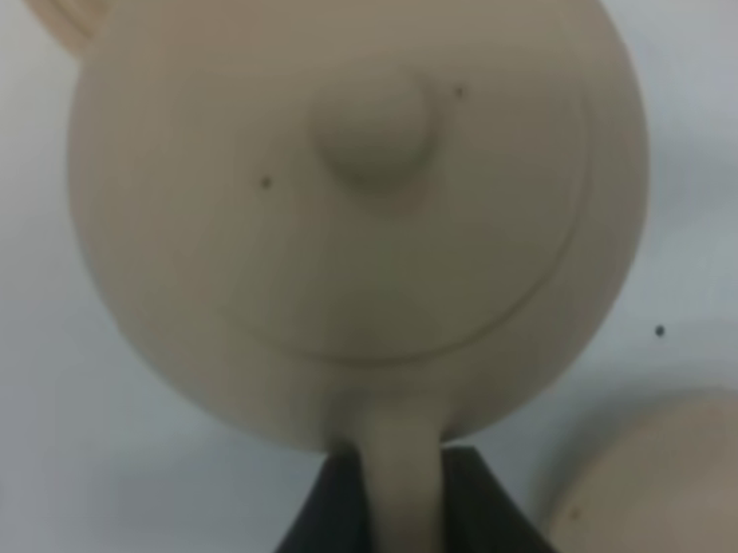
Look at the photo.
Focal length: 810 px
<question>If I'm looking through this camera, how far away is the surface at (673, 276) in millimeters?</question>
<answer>230 millimeters</answer>
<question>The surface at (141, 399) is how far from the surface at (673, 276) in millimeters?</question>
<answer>147 millimeters</answer>
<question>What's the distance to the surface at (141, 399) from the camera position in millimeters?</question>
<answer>194 millimeters</answer>
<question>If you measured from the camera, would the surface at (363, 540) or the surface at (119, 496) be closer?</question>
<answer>the surface at (363, 540)</answer>
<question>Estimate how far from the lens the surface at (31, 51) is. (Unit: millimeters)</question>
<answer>178 millimeters</answer>
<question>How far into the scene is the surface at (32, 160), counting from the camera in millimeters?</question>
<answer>181 millimeters</answer>
